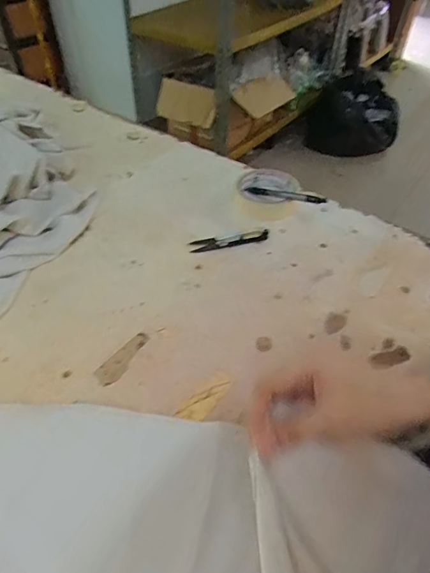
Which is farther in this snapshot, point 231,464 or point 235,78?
point 235,78

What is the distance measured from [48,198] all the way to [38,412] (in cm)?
31.1

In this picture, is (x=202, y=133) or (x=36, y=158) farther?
(x=202, y=133)

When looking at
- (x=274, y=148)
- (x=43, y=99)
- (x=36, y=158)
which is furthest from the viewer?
(x=274, y=148)

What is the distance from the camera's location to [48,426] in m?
0.355

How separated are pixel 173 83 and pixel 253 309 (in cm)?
144.8

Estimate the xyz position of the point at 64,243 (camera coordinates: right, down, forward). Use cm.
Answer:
(-19.0, -5.5, 52.2)

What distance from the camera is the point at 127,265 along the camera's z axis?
50.3 centimetres

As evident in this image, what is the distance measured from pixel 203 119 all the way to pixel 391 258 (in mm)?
1338

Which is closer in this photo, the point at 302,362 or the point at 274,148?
the point at 302,362

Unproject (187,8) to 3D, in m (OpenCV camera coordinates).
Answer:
(-0.088, -0.885, 1.313)

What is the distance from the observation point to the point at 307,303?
0.465m

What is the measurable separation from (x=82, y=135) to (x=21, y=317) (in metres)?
0.400

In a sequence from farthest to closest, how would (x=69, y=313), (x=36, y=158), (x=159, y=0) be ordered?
(x=159, y=0) → (x=36, y=158) → (x=69, y=313)

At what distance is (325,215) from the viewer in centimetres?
56.3

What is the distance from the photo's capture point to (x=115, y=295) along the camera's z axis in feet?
1.539

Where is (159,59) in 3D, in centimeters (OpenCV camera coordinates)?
(-21.3, -86.5, 157.3)

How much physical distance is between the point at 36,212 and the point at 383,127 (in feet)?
6.130

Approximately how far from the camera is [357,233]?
0.540 m

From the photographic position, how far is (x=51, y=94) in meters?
0.801

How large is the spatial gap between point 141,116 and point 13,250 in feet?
4.965

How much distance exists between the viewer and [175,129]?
178.7cm

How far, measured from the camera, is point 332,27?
2.125 metres
